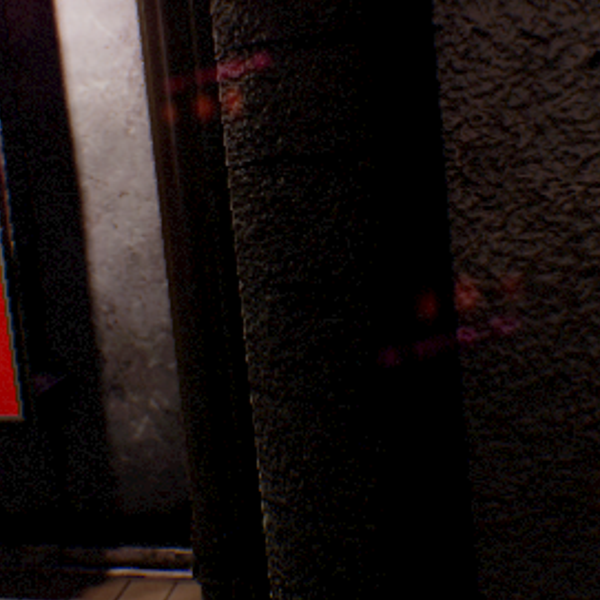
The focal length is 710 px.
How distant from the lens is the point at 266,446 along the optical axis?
8.62 ft

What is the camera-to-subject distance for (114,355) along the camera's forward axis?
17.3 feet

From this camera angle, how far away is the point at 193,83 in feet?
8.77

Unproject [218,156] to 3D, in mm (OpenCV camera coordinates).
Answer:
(-371, -679, 3194)

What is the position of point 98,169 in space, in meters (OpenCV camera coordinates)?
(-1.42, -0.95, 4.95)

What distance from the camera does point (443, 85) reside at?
1.72 metres

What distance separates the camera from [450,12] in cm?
167

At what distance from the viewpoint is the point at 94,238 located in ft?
16.7

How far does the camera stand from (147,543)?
547cm

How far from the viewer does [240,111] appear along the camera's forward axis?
232 cm

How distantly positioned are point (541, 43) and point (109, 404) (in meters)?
4.41

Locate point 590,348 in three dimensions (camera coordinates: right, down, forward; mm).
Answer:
(736, 108, 1815)

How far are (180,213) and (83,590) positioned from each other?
357cm

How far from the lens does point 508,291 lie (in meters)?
1.82
